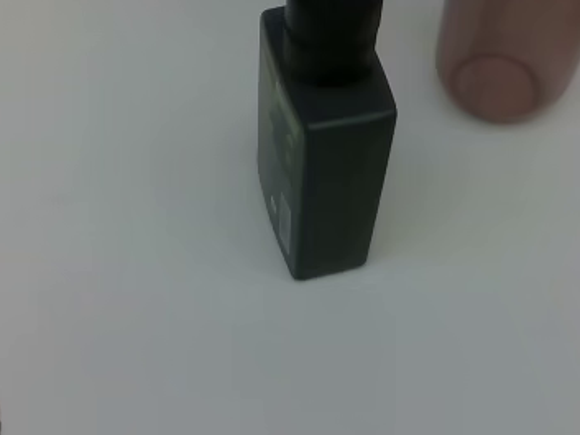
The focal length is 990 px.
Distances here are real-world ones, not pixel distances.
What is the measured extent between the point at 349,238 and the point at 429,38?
0.482ft

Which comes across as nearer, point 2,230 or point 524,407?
point 524,407

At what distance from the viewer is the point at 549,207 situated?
17.34 inches

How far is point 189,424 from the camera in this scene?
378 millimetres

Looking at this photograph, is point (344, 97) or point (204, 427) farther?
point (204, 427)

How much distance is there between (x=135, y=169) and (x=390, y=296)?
0.126m

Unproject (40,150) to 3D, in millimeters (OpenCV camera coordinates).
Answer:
(-111, -30, 445)

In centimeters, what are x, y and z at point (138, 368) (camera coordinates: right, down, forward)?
(-5.8, 5.8, 38.9)

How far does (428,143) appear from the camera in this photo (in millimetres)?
457

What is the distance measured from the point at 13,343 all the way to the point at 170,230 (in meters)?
0.078

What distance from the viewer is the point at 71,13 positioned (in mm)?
492

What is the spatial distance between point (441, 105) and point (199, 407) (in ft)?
0.609

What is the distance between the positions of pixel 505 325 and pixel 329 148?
120mm

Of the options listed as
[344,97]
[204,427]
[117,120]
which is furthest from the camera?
[117,120]

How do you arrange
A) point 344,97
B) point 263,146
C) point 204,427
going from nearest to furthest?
point 344,97 → point 204,427 → point 263,146

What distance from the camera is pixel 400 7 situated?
1.658 feet

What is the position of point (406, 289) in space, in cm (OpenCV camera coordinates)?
(4.8, 3.0, 41.4)

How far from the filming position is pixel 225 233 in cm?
42.5

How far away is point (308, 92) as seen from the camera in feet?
1.113

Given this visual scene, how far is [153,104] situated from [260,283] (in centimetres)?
10.7

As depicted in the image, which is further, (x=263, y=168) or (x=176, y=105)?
(x=176, y=105)

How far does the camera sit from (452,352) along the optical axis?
1.310 feet

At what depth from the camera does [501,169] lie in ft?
1.478
